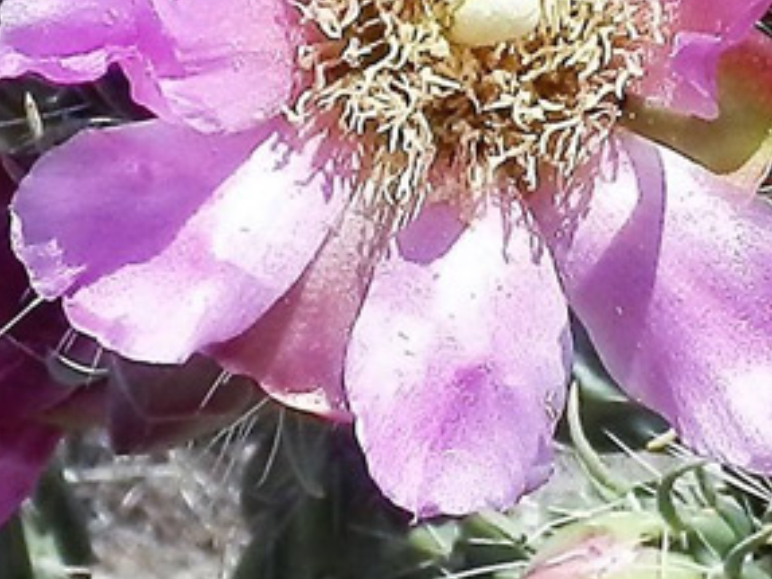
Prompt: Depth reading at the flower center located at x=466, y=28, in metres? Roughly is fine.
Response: approximately 0.27 metres

